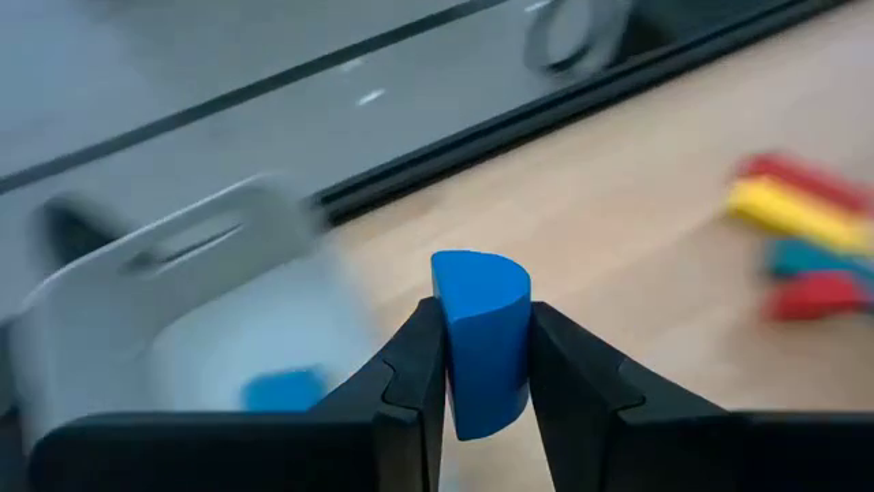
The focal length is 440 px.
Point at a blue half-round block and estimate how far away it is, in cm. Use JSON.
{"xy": [481, 335], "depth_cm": 9.1}
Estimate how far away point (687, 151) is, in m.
0.32
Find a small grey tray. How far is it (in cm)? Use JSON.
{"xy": [152, 321], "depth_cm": 26.7}
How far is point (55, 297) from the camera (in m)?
0.21
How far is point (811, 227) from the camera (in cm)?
27.2
